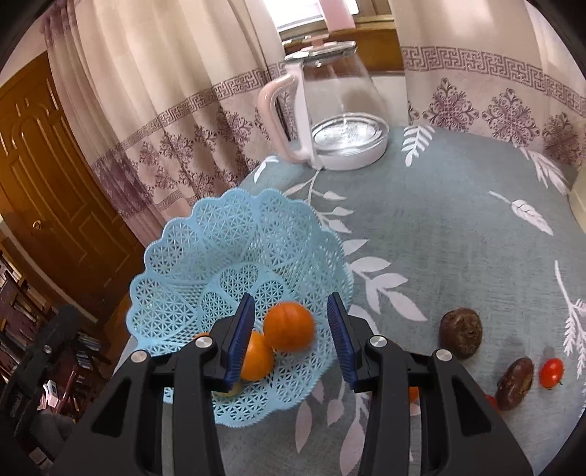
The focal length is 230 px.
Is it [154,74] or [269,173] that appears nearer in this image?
[269,173]

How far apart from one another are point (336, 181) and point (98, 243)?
5.663 ft

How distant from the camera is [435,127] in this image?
332mm

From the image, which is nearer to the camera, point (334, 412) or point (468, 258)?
point (334, 412)

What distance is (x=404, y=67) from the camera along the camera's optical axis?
294 mm

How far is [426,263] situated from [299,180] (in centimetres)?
22.4

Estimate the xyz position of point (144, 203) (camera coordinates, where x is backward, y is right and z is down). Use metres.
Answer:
(-1.178, -0.917, -0.239)

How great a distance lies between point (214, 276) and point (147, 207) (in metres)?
1.280

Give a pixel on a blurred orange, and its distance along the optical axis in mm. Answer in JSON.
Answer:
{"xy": [289, 327], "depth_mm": 146}

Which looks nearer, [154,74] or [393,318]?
[393,318]

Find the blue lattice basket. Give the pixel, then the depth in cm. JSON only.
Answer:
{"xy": [205, 264], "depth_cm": 25.3}

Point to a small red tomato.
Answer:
(552,372)

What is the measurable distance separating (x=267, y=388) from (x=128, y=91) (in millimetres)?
1038

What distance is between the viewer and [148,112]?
65.9cm

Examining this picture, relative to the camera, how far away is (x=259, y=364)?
152 mm

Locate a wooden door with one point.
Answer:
(55,176)

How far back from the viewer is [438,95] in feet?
0.987

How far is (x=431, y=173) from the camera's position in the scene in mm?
263

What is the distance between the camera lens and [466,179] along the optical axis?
0.234m

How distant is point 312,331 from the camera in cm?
15.3

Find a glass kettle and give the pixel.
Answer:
(335, 110)

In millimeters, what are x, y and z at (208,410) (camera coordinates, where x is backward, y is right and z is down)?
(-46, -23, 46)
